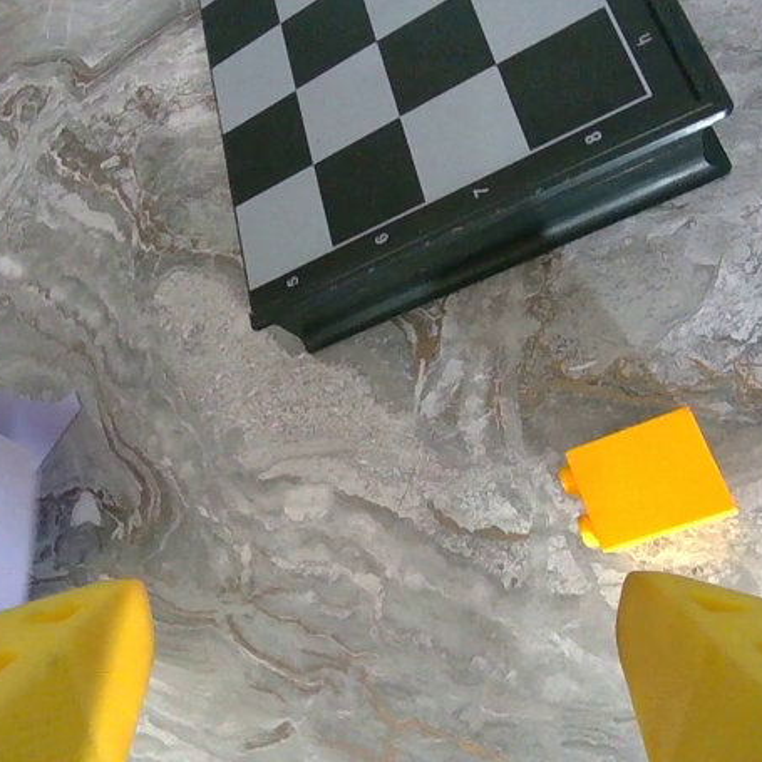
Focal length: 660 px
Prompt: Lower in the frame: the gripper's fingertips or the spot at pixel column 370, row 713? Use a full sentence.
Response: In the frame, the spot at pixel column 370, row 713 appears lower than the gripper's fingertips.

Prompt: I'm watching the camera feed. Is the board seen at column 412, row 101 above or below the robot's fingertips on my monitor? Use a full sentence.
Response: In the frame, the board seen at column 412, row 101 is above the robot's fingertips.

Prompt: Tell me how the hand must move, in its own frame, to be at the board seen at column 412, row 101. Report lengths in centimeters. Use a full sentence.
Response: In the end effector's own frame, reaching the board seen at column 412, row 101 takes a move of 1.3 centimeters right, 5.5 centimeters up and 19.7 centimeters forward.

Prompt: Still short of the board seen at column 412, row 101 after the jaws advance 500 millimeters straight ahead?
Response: no

